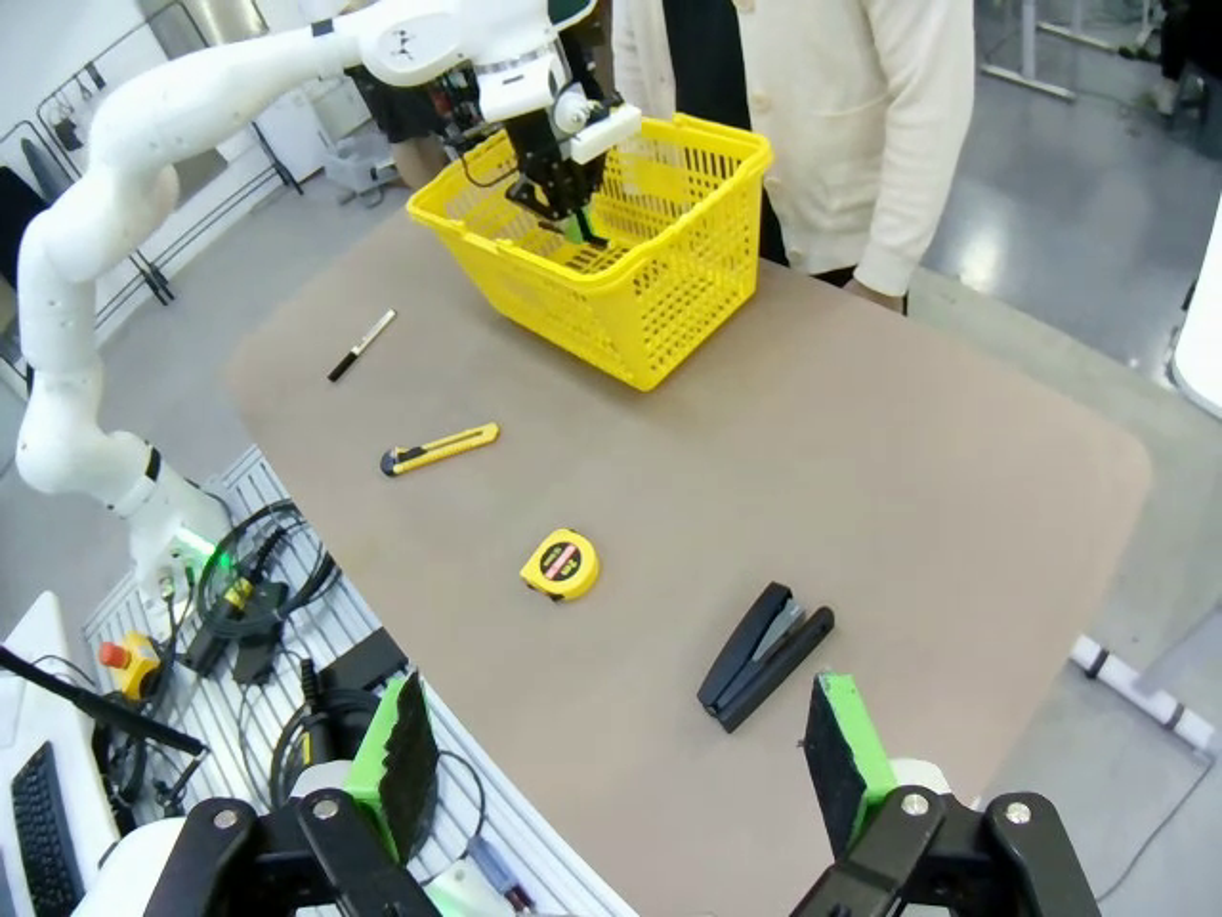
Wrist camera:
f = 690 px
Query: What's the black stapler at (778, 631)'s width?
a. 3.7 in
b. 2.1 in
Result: b
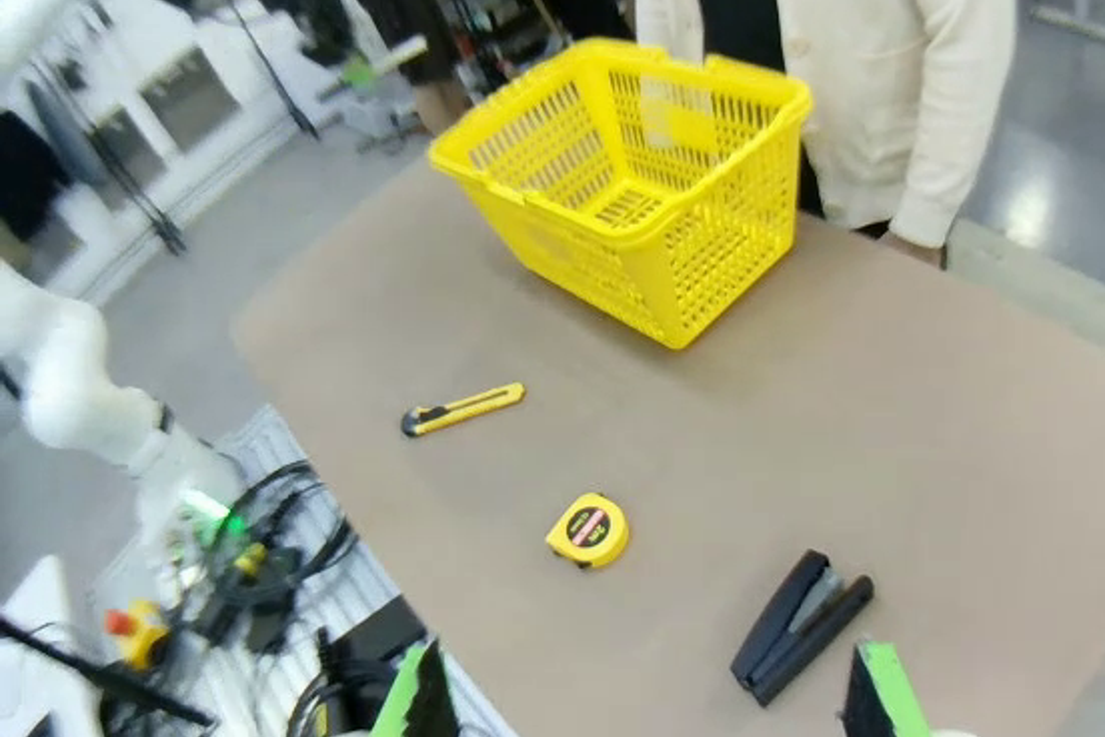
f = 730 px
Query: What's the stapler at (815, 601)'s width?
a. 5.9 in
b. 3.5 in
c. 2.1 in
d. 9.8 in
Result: c
